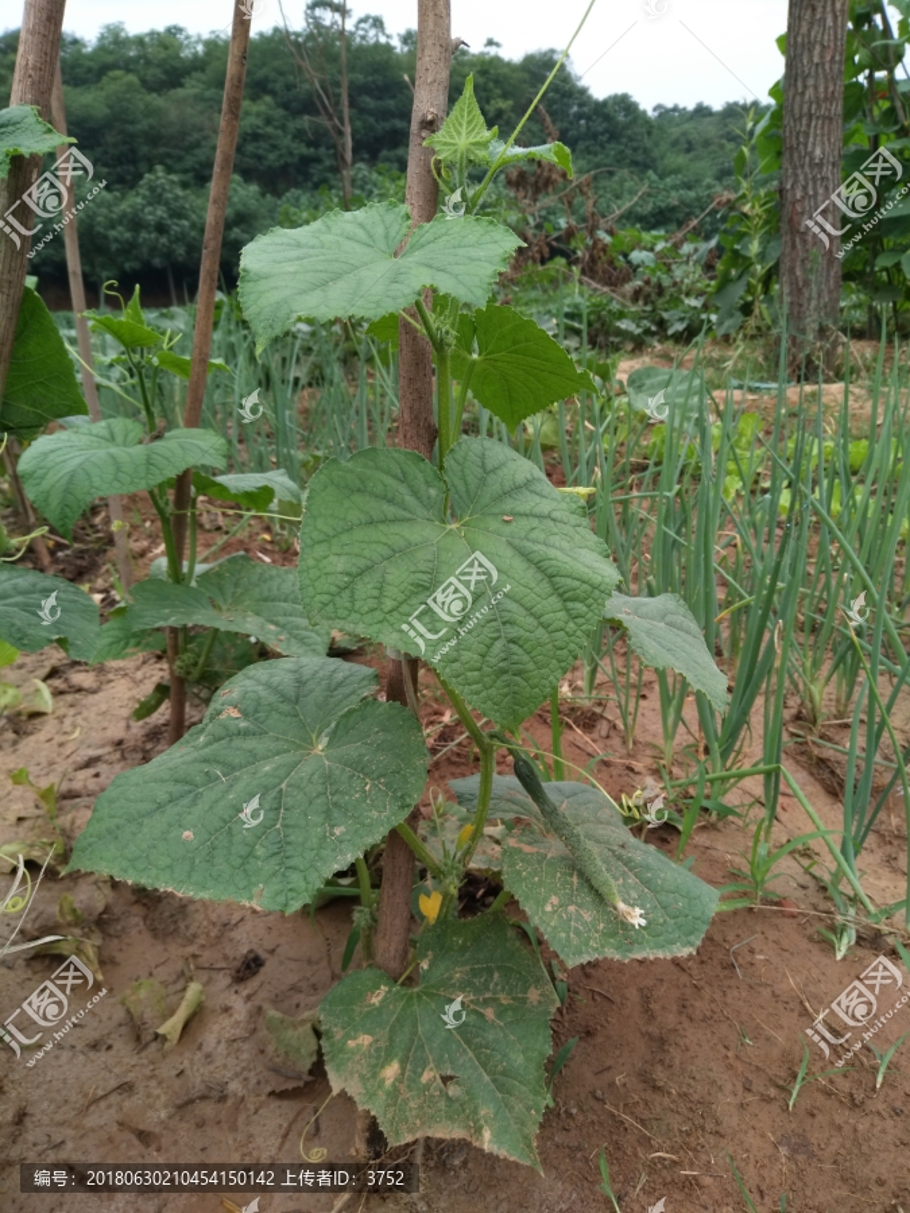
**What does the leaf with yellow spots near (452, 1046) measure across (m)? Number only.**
0.12

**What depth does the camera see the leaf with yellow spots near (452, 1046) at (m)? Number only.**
0.51

